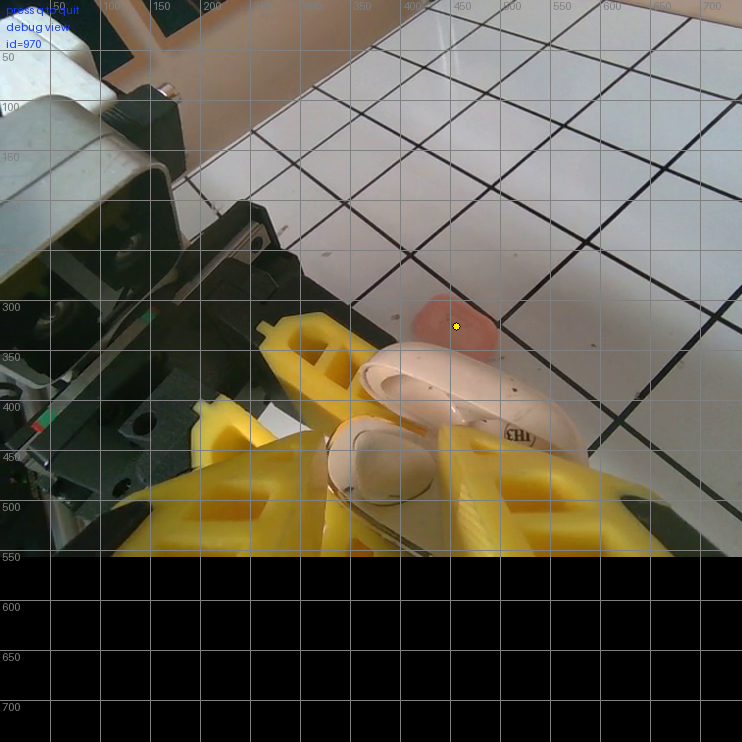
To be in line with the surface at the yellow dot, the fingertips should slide 0.058 m to the right.
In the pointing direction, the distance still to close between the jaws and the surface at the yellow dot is 0.211 m.
